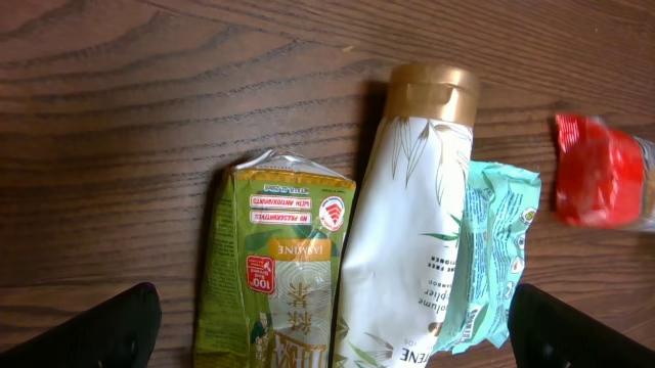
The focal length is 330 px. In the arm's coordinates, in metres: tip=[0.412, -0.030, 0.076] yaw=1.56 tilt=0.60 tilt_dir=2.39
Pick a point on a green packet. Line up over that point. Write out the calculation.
Green packet: pixel (285, 197)
Spot straight below the gripper: (285, 267)
Error right in the picture ≈ 0.001 m
Error up in the picture ≈ 0.028 m
Picture right, in the arm's axes = (cos(yaw), sin(yaw)) = (cos(1.56), sin(1.56)) = (0.011, 1.000)
Picture up, in the arm's axes = (-sin(yaw), cos(yaw)) = (-1.000, 0.011)
Move = error right * picture right + error up * picture up = 0.001 * (0.011, 1.000) + 0.028 * (-1.000, 0.011) = (-0.028, 0.001) m
Goal = tip + move = (0.412, -0.030) + (-0.028, 0.001) = (0.384, -0.029) m
Length of the move = sqrt((-0.028)^2 + 0.001^2) = 0.028 m
Lined up before the move (within 0.02 m)? 0.028 >= 0.02, so no
